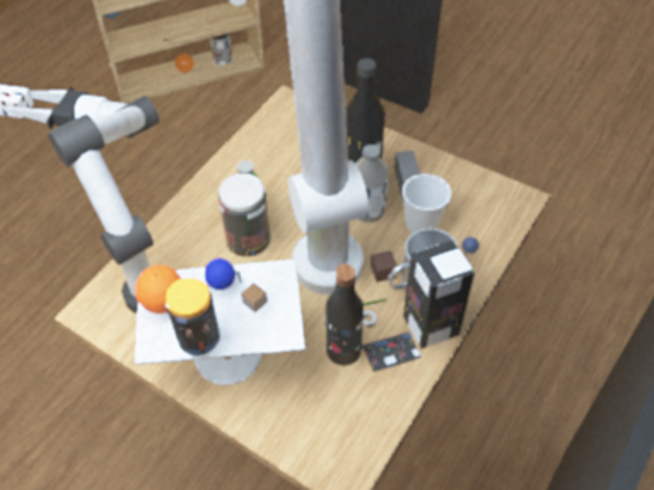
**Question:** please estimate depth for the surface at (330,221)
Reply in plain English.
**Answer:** Roughly 125 centimetres from the viewpoint.

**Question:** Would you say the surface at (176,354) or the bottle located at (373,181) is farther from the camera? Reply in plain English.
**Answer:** The bottle located at (373,181), by depth.

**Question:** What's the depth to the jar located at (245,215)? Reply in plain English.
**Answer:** It's roughly 135 centimetres from the lens.

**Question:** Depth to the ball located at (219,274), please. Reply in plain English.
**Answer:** Close to 119 centimetres.

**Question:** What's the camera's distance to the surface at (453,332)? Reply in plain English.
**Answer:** It's about 133 centimetres away.

